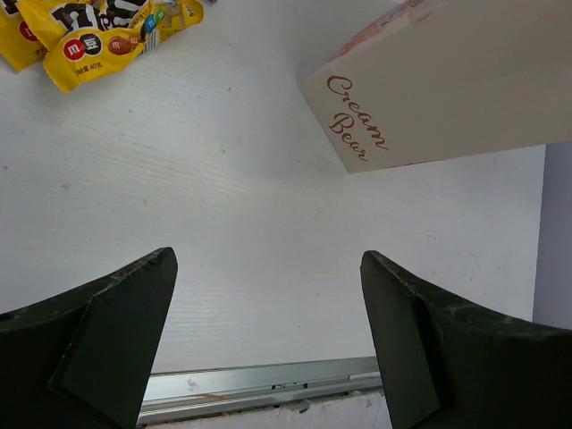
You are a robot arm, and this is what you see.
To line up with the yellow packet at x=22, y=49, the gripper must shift left.
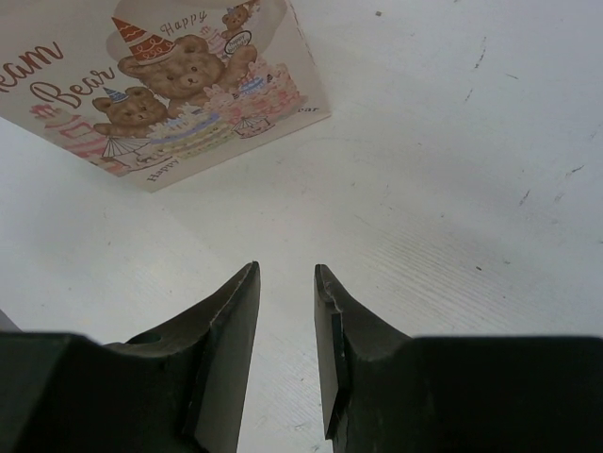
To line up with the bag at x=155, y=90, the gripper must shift left.
